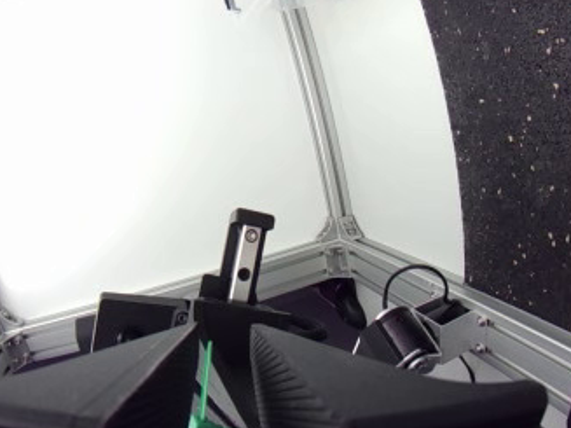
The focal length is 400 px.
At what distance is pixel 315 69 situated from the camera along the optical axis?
29.65 inches

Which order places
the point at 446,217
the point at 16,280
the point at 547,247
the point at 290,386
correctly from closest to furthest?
1. the point at 290,386
2. the point at 547,247
3. the point at 446,217
4. the point at 16,280

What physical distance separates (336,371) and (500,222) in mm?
422

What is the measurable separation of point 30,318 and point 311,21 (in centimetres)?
83.4

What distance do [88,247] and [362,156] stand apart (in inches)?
21.56

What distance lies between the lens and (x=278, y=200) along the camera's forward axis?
2.641ft

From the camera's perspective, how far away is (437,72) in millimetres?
454

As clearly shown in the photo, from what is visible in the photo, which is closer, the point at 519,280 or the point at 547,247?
the point at 547,247

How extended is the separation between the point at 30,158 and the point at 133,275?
1.022 ft

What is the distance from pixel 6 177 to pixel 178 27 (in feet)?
1.48

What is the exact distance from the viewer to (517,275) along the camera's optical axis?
1.304ft

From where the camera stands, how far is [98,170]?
68.7 cm

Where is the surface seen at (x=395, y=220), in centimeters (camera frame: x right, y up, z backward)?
(18.8, -1.1, -66.0)

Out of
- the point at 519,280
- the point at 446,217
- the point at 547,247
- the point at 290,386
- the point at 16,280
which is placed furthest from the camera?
the point at 16,280

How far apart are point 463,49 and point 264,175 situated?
1.587 ft

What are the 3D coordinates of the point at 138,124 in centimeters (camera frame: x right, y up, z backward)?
(-27.2, 17.1, -69.8)

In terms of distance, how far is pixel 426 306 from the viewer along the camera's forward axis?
0.49 metres

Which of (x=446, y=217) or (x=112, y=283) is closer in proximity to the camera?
(x=446, y=217)

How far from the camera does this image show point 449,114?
1.458 ft

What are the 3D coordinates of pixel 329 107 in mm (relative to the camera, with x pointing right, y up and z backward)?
(90, 211, -771)

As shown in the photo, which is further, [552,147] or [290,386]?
[552,147]

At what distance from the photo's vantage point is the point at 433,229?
0.56 meters

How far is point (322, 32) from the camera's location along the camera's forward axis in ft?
2.29
